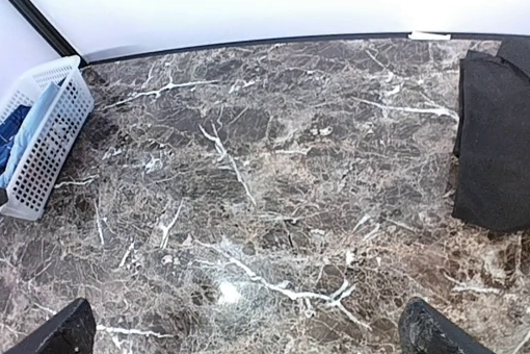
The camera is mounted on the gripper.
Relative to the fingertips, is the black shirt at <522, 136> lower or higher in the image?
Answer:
In the image, the black shirt at <522, 136> appears higher than the fingertips.
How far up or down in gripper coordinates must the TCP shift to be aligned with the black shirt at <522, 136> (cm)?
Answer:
You'd move 2.1 cm down.
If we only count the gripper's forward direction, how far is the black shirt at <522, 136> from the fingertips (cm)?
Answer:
17.7 cm more.
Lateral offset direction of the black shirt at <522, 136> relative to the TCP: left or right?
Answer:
Right, as far as I can tell.
